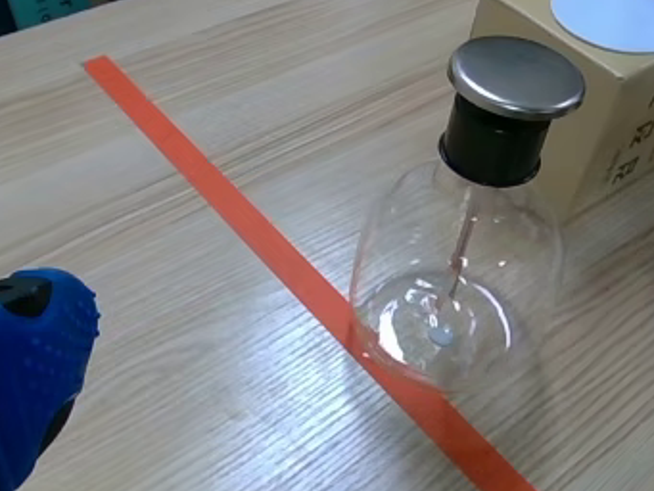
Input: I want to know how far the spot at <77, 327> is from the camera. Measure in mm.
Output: The camera is 106 millimetres from the spot at <77, 327>.
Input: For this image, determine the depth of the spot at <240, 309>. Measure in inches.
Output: Close to 15.1 inches.
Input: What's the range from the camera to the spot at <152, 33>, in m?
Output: I'd estimate 0.546 metres.
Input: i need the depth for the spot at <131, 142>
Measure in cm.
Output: Depth: 46.5 centimetres.
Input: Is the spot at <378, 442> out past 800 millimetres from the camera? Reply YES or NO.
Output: NO
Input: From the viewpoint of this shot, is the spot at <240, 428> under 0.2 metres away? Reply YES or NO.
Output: NO
